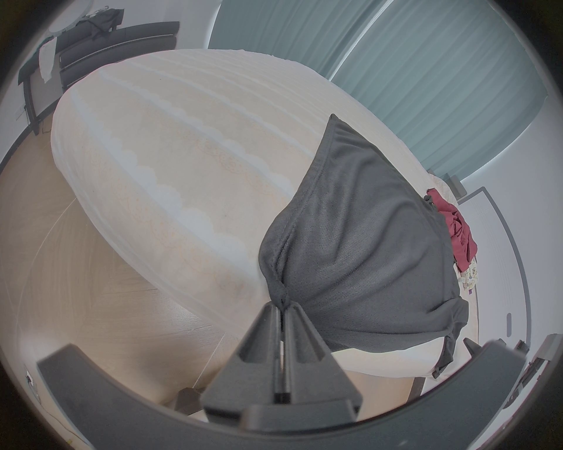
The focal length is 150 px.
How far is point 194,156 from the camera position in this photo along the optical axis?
0.368 feet

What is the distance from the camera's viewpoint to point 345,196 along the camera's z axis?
16.1 centimetres

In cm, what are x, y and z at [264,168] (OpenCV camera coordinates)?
(-1.6, -5.3, 13.8)

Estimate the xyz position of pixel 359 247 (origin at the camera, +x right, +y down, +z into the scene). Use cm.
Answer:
(7.7, 2.3, 13.9)

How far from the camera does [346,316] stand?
11.5 cm

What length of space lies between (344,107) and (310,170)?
541 millimetres

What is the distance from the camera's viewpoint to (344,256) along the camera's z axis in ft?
0.424

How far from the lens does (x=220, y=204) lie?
0.348 feet

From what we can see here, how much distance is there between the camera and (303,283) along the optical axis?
0.358 ft

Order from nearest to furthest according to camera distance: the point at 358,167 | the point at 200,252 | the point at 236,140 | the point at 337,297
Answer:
1. the point at 200,252
2. the point at 337,297
3. the point at 236,140
4. the point at 358,167

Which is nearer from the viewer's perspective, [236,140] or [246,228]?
[246,228]

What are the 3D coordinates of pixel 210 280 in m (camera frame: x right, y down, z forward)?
(-0.047, 0.037, 0.094)

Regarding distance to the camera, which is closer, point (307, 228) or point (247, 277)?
point (247, 277)

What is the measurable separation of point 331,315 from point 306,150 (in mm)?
187

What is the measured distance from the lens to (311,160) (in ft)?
0.585

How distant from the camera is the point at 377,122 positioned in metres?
0.703

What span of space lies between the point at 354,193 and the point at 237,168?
0.138 m

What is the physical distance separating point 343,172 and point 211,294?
0.195 m

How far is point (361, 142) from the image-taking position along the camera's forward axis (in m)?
0.249

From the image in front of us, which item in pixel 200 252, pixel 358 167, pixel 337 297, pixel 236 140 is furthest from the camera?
pixel 358 167

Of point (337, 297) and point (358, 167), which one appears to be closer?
point (337, 297)

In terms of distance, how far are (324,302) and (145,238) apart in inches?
5.68
